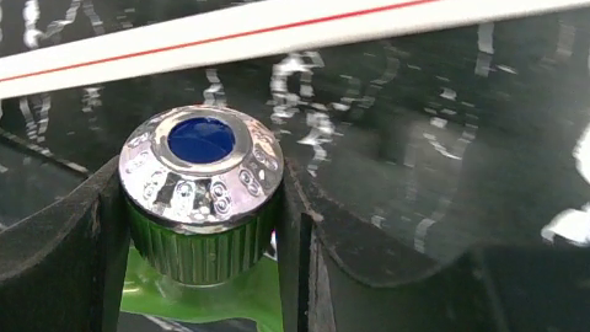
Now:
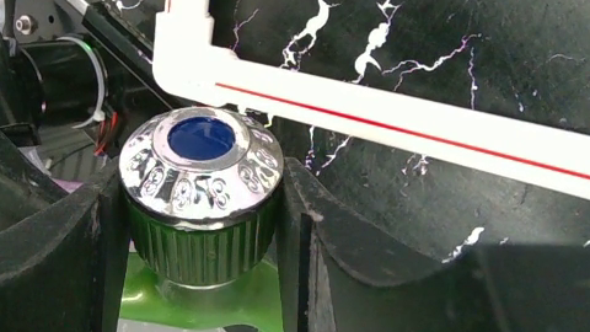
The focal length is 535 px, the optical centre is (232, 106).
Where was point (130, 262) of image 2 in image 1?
moved
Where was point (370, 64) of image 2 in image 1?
[38, 36]
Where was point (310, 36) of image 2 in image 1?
out of view
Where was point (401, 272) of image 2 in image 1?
on the gripper
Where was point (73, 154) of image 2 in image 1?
out of view
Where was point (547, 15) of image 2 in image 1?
out of view
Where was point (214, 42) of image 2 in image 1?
out of view
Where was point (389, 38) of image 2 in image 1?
[40, 10]
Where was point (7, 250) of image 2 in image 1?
on the gripper
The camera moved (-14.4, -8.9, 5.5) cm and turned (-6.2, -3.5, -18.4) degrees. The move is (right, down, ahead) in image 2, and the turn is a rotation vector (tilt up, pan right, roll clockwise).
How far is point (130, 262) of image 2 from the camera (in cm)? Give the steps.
Match in image 1: it moved, so can't triangulate
Depth ≈ 14.0 cm
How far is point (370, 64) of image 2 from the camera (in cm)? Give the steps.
Match in image 1: (38, 36)
Lens distortion: small
With the camera's turn undone = (38, 36) rotated by (6.2, 3.5, 18.4) degrees = (110, -75)
Shift in x = 110 - 370 = -260 px
Pixels from centre = 110 - 232 = -122 px
Depth = (focal length × move right - pixels from centre × move ahead) / shift = (535 × (-14.4) - (-122) × 5.5) / (-260) = (-7704 - (-671)) / (-260) = -7033 / (-260) = 27.1 cm
